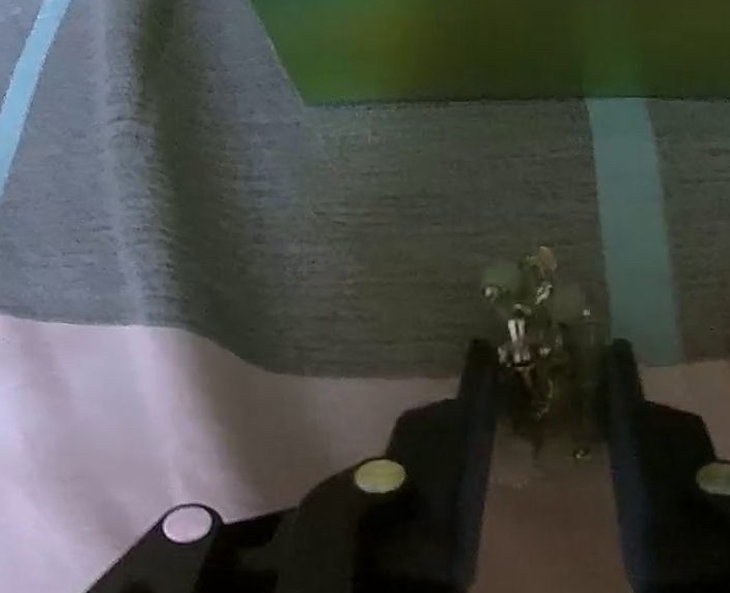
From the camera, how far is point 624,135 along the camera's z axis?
13.5 centimetres

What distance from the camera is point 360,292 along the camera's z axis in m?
0.14

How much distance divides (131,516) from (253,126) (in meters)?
0.10

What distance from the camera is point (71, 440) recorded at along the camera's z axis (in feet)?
0.48

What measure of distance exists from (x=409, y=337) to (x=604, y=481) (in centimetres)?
5.0

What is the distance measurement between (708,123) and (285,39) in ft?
0.33

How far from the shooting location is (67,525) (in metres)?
0.14

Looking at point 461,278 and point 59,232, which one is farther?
point 59,232

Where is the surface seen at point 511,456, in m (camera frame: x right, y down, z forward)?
(0.028, 0.033, 0.123)

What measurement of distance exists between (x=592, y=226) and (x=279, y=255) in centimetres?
7.1

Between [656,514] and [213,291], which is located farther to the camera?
[213,291]

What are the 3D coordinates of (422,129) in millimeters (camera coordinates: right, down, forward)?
(13, -40, 148)

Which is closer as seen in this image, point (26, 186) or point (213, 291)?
point (213, 291)

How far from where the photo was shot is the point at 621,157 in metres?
0.13

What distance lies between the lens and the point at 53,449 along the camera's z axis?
14.8cm

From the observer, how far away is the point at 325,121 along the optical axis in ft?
0.51

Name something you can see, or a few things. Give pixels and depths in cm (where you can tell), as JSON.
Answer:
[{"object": "bedsheet", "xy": [134, 179], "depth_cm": 14.2}, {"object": "bed", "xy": [81, 179], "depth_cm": 16.8}, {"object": "green-bead bracelet", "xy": [534, 327]}]

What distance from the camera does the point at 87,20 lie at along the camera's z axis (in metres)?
0.19
